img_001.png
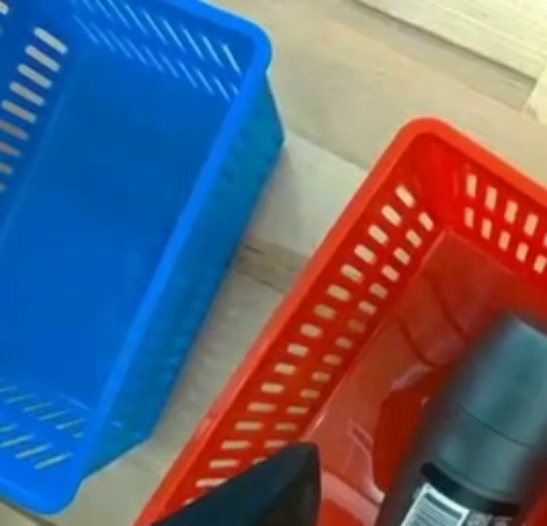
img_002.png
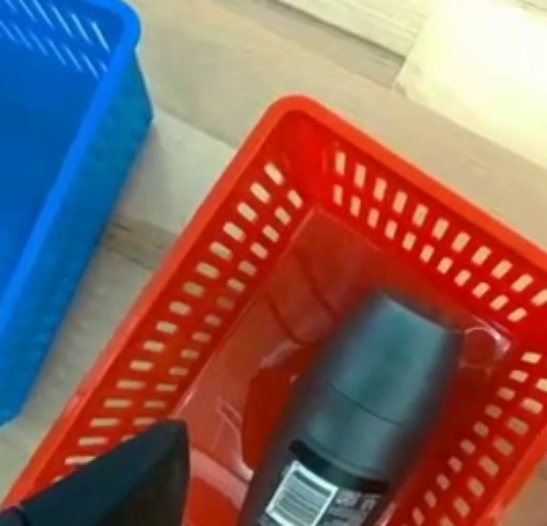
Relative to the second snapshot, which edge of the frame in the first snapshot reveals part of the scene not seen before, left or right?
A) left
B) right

A

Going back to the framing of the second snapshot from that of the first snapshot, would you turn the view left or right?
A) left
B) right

B

